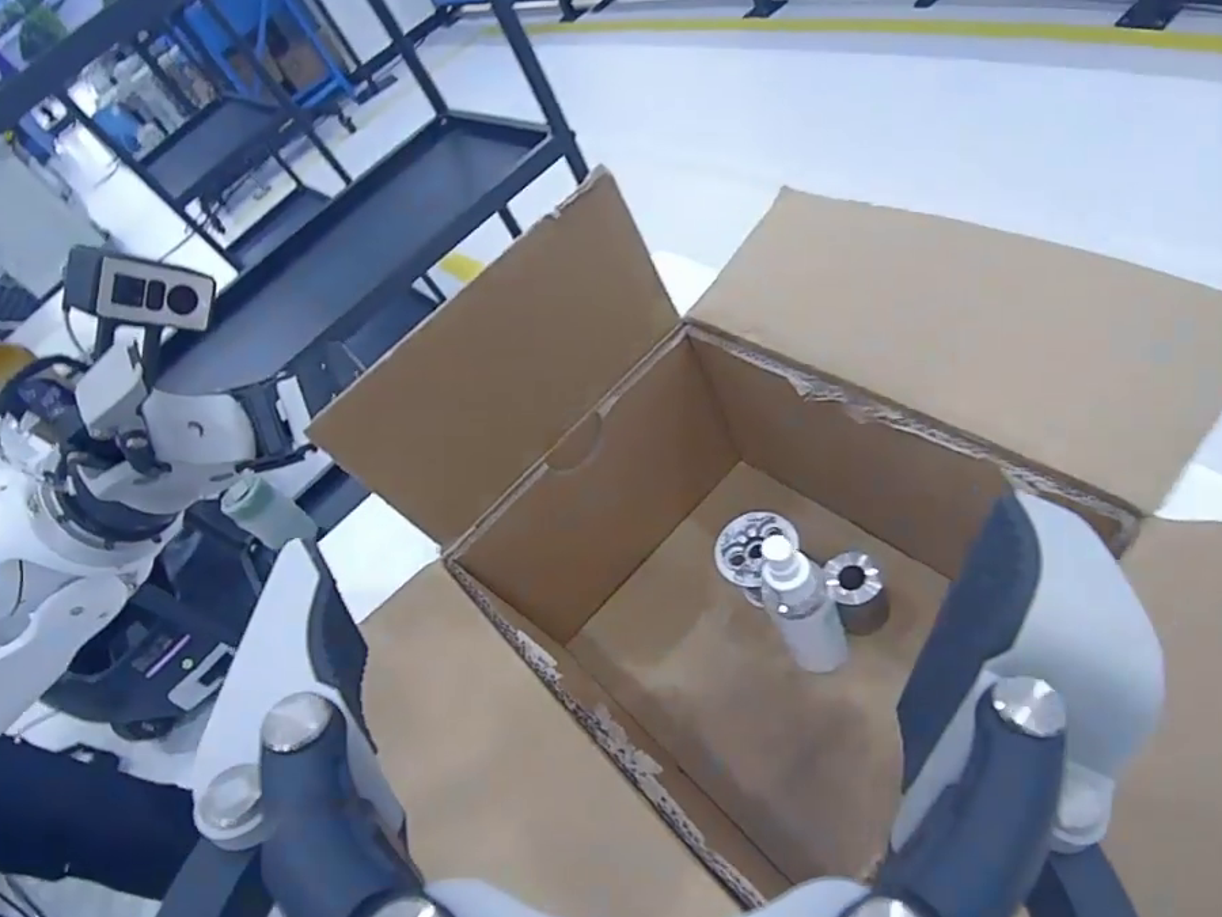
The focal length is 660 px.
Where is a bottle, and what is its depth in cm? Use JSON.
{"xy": [796, 599], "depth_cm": 37.3}
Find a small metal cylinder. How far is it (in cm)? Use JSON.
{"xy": [856, 584], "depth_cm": 43.0}
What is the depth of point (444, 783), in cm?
31.7
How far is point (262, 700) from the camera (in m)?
0.086
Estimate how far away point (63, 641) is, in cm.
39.2
